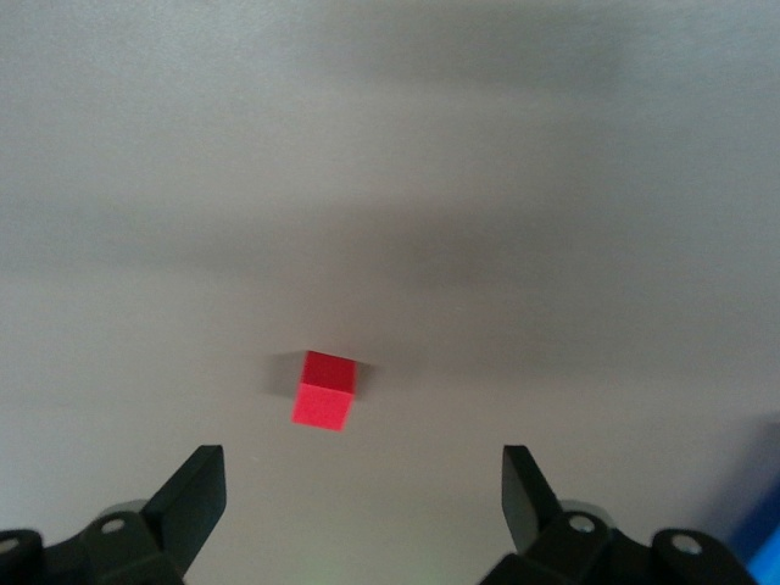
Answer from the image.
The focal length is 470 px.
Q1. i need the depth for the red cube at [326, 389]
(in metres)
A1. Approximately 0.288 metres.

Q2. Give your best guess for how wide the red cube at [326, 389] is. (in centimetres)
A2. My estimate is 3.4 centimetres.

